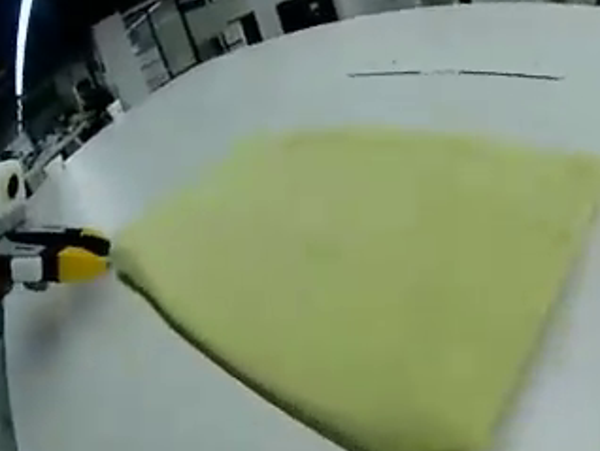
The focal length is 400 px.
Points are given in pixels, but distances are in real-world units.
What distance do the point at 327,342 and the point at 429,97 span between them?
0.962ft

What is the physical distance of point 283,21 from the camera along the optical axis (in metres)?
2.625

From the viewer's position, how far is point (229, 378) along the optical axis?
185 millimetres

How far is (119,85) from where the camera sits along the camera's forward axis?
530.1 centimetres

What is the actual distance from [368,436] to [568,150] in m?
0.224

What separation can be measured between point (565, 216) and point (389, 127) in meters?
0.194

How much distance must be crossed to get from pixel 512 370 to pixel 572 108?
259 mm

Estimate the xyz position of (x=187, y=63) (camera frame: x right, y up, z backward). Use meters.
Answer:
(-1.884, 2.471, -5.674)

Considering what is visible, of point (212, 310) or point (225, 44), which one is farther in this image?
point (225, 44)

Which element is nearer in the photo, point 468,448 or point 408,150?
point 468,448

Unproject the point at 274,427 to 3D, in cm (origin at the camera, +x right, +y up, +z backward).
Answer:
(-1.5, -8.2, -15.3)

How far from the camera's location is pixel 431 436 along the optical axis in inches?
4.58

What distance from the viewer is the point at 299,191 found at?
0.972ft

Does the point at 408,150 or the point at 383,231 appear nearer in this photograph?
the point at 383,231

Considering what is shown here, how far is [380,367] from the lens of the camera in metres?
0.151

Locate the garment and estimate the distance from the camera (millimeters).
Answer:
(359, 276), 198 millimeters

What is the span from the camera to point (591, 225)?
0.164 m

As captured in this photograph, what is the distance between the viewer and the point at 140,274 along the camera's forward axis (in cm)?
30.7
